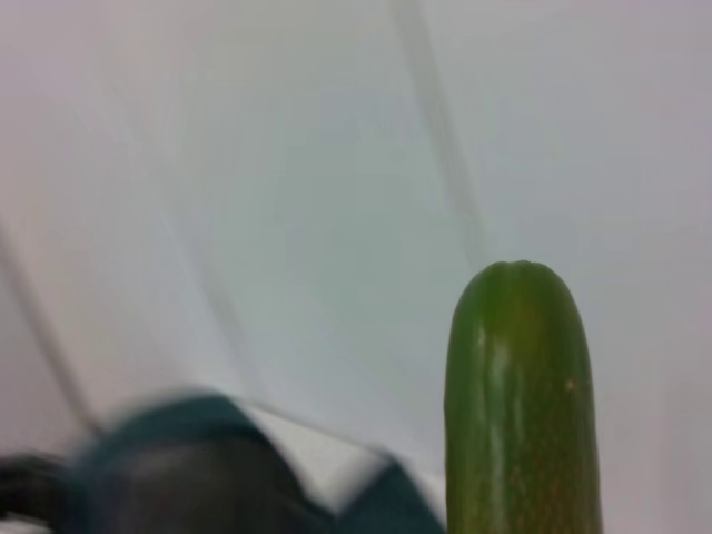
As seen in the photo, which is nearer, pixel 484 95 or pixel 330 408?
pixel 484 95

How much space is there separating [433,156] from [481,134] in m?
0.04

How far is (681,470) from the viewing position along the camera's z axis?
17.35 inches

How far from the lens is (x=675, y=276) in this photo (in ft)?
1.25

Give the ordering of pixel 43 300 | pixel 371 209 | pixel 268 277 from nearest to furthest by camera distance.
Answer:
pixel 371 209, pixel 268 277, pixel 43 300

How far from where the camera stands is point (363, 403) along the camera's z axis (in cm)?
62.7

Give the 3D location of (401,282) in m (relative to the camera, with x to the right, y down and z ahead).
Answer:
(0.029, 0.010, 0.521)

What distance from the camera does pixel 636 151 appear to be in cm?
36.1

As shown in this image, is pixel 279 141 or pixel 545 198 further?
pixel 279 141

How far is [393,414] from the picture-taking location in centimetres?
60.8

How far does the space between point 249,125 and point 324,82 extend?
9.1cm

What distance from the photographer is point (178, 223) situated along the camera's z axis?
2.171 ft

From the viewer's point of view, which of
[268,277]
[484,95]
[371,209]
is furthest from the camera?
[268,277]

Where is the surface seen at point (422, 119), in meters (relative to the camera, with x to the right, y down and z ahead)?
(0.038, -0.097, 0.437)

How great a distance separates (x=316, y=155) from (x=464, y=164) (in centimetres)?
12.5

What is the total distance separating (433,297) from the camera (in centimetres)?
51.0

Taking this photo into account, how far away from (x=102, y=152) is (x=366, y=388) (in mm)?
353

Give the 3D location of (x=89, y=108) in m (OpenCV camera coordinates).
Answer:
(-0.263, -0.154, 0.651)

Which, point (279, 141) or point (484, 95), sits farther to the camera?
point (279, 141)

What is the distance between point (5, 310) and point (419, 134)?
102.9 cm

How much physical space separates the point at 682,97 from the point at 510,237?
0.452 feet

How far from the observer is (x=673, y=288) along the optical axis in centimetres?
38.6

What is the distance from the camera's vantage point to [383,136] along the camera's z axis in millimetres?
461
